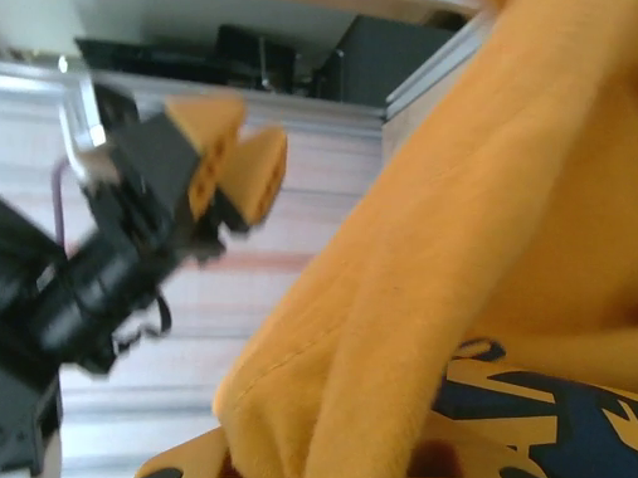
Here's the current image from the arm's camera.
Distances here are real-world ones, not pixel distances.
Determine the distance from point (335, 40) to point (408, 39). 1.26 metres.
I'm wondering how far point (103, 18) is from point (165, 71). 0.51 metres.
In this image, is point (281, 25) over 5.1 metres away from the camera? (Y/N) N.
Work out how far point (165, 71) is from the camera's viewpoint. 3.68 metres.
